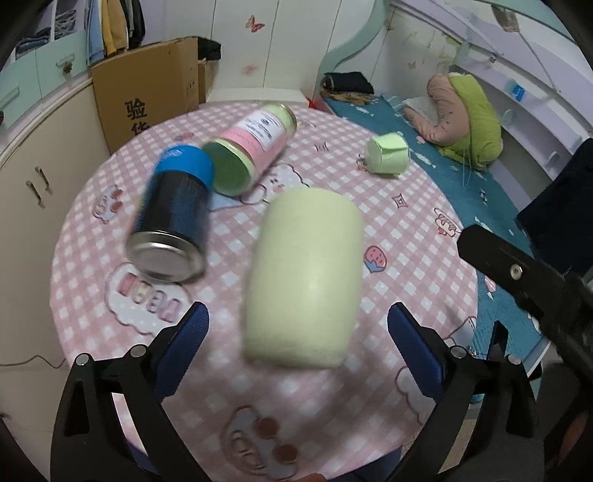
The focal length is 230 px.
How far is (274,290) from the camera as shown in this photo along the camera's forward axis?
12.3 centimetres

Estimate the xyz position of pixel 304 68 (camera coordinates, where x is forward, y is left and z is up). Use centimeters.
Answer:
(128.7, -5.3, 122.8)

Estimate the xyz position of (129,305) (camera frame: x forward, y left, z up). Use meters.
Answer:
(0.152, 0.143, -0.055)

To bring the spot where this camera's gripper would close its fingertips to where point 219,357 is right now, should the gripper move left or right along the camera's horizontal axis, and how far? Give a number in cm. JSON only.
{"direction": "left", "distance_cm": 5.7}

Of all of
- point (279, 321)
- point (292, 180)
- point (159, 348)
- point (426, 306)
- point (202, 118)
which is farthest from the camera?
point (202, 118)

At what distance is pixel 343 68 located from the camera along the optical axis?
1287 mm

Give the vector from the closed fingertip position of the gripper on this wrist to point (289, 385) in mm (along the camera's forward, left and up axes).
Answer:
(12, 5, -70)

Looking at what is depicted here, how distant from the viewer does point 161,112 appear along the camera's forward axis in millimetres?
750

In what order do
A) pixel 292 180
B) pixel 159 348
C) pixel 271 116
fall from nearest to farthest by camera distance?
1. pixel 159 348
2. pixel 271 116
3. pixel 292 180

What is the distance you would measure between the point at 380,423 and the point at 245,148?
0.266 meters

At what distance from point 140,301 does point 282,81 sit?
1693 mm

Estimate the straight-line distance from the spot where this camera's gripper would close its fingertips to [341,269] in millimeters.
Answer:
32

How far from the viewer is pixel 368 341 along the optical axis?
6.70 inches

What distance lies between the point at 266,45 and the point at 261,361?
1.692 metres

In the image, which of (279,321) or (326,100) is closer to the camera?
(279,321)

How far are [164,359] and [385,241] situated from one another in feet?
0.754

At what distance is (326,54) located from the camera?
119.6 cm

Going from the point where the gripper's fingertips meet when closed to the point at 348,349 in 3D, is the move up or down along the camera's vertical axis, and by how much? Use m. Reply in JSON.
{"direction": "down", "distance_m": 0.051}

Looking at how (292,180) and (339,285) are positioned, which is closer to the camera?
(339,285)

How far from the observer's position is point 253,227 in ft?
0.729

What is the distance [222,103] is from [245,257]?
1289mm

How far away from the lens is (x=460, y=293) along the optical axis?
0.210m

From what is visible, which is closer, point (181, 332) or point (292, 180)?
point (181, 332)

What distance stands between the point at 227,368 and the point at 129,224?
0.589 ft

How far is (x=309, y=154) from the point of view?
31.6 centimetres

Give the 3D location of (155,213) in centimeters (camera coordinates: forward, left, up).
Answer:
(13.5, 9.7, 2.0)

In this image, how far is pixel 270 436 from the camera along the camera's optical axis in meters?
0.116
